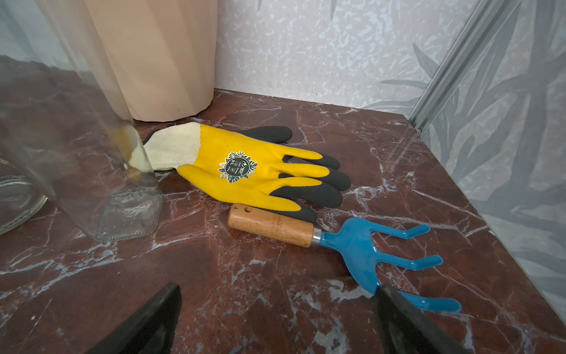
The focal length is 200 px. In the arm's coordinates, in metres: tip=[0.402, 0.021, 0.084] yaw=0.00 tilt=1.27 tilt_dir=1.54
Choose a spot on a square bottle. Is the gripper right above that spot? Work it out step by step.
Square bottle: pixel (123, 199)
Where the gripper would land: (266, 331)
Gap right in the image: about -0.123 m
Gap up in the image: about 0.070 m
Image right, in the arm's axes = (cos(yaw), sin(yaw)) = (cos(0.00), sin(0.00)) = (1.000, 0.000)
Image up, in the arm's axes = (-sin(yaw), cos(yaw)) = (0.000, 1.000)
Move = gap right * image right + gap up * image up = -0.123 * (1.000, 0.000) + 0.070 * (0.000, 1.000) = (-0.123, 0.070) m
Goal = tip + move = (0.402, 0.021) + (-0.123, 0.070) = (0.279, 0.091) m
Distance to move = sqrt((-0.123)^2 + 0.070^2) = 0.142 m
Lined up (within 0.02 m)? 0.142 >= 0.02, so no
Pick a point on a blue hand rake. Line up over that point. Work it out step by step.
Blue hand rake: pixel (361, 244)
Where the gripper would land: (266, 331)
Gap right in the image: about 0.088 m
Gap up in the image: about 0.066 m
Image right, in the arm's axes = (cos(yaw), sin(yaw)) = (cos(0.00), sin(0.00)) = (1.000, 0.000)
Image up, in the arm's axes = (-sin(yaw), cos(yaw)) = (0.000, 1.000)
Move = gap right * image right + gap up * image up = 0.088 * (1.000, 0.000) + 0.066 * (0.000, 1.000) = (0.088, 0.066) m
Goal = tip + move = (0.402, 0.021) + (0.088, 0.066) = (0.490, 0.087) m
Distance to move = sqrt(0.088^2 + 0.066^2) = 0.110 m
Lined up already (within 0.02 m)? 0.110 >= 0.02, so no
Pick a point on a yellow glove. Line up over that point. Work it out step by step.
Yellow glove: pixel (245, 171)
Where the gripper would land: (266, 331)
Gap right in the image: about -0.033 m
Gap up in the image: about 0.137 m
Image right, in the arm's axes = (cos(yaw), sin(yaw)) = (cos(0.00), sin(0.00)) = (1.000, 0.000)
Image up, in the arm's axes = (-sin(yaw), cos(yaw)) = (0.000, 1.000)
Move = gap right * image right + gap up * image up = -0.033 * (1.000, 0.000) + 0.137 * (0.000, 1.000) = (-0.033, 0.137) m
Goal = tip + move = (0.402, 0.021) + (-0.033, 0.137) = (0.369, 0.158) m
Distance to move = sqrt((-0.033)^2 + 0.137^2) = 0.141 m
Lined up already (within 0.02 m)? 0.141 >= 0.02, so no
